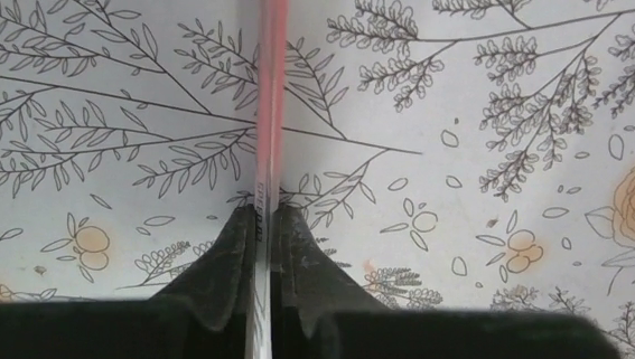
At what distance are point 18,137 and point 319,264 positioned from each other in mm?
93

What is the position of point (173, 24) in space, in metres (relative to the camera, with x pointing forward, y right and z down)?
(0.121, -0.038, -0.041)

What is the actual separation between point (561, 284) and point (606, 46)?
87 millimetres

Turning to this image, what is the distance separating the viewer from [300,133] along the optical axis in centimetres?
14.1

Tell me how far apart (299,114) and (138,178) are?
0.051 meters

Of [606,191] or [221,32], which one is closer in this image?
[221,32]

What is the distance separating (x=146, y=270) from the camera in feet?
0.502

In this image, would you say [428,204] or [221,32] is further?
[428,204]

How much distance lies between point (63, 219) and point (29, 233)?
12 millimetres

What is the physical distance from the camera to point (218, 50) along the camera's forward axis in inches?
4.97

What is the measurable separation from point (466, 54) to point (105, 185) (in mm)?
111

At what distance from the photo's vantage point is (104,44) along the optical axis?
12.0cm

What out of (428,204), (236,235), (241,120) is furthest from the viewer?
(428,204)

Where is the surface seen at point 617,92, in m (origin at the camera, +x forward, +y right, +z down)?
(0.152, 0.091, -0.027)

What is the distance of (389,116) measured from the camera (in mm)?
143

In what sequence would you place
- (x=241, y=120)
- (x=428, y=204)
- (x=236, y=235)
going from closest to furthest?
1. (x=236, y=235)
2. (x=241, y=120)
3. (x=428, y=204)

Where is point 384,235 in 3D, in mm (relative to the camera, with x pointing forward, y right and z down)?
(162, 22, 18)

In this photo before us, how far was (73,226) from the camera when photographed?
0.466ft

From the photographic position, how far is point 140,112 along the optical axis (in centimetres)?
13.0

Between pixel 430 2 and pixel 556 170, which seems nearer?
pixel 430 2

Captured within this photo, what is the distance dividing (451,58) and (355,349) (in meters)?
0.120

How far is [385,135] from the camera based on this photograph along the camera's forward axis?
14.6 centimetres

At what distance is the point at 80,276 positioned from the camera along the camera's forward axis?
0.150 metres
